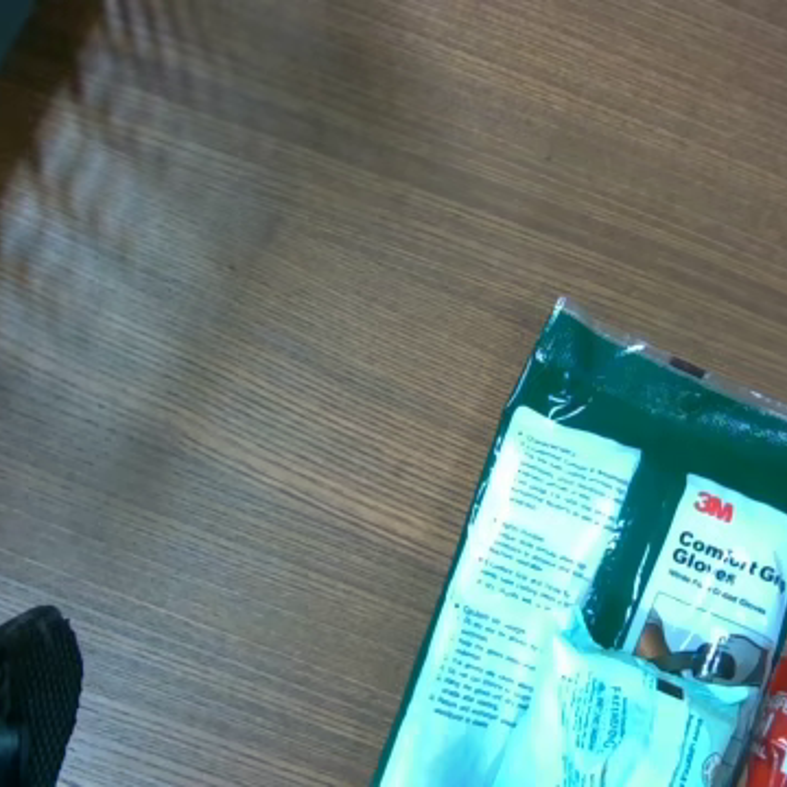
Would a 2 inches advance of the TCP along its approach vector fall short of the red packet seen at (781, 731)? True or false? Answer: True
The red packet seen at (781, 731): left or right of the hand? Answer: right
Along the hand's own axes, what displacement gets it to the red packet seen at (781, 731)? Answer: 4.5 inches right, 5.5 inches down, 3.8 inches forward
